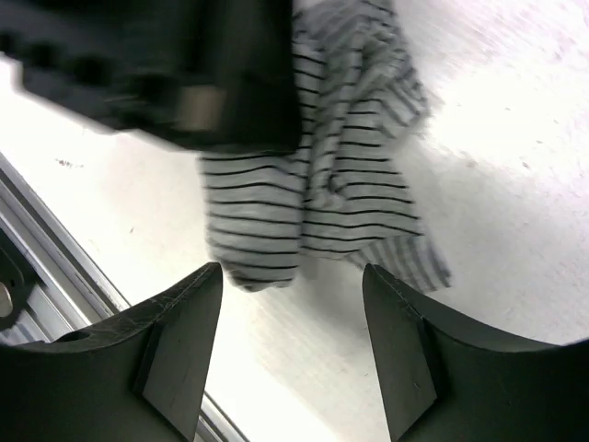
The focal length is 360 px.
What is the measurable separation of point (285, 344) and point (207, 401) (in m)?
0.070

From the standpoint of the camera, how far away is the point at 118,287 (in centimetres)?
23.9

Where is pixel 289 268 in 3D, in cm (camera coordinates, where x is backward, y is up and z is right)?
(-15.8, -2.1, -0.1)

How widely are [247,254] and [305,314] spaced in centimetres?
5.7

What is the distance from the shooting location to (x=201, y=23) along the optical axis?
2.94 inches

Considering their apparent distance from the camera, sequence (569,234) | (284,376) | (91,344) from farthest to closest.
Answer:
(284,376) > (569,234) > (91,344)

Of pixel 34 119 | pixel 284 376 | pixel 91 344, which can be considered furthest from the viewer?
pixel 34 119

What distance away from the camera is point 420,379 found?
80mm

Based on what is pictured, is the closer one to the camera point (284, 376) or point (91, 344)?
point (91, 344)

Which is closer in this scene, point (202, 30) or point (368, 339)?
point (202, 30)

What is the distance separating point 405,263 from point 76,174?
217 mm

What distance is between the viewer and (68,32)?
0.079 meters

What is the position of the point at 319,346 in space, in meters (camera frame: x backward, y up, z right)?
(-0.189, -0.066, 0.014)

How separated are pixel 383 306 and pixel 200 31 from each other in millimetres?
89

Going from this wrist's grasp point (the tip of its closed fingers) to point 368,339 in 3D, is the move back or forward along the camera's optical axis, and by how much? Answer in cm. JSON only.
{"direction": "forward", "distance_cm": 3.0}

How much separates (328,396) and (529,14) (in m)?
0.196

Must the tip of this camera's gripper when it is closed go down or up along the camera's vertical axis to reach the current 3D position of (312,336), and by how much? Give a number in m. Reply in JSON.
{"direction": "down", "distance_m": 0.043}

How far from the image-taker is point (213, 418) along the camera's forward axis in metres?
0.223

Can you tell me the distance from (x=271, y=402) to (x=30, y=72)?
0.620 feet

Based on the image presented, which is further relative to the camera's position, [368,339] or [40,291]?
[40,291]

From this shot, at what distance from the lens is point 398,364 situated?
9.6cm

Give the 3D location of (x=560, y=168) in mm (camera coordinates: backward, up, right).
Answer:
(-143, 20, 107)

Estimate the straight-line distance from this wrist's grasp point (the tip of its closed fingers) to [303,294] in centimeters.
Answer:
4.6

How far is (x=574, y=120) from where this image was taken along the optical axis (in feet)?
0.457

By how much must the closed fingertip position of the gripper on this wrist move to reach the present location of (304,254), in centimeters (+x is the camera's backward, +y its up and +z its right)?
(-3.4, 0.1, 0.9)

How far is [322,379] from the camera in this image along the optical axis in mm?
191

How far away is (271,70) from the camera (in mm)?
111
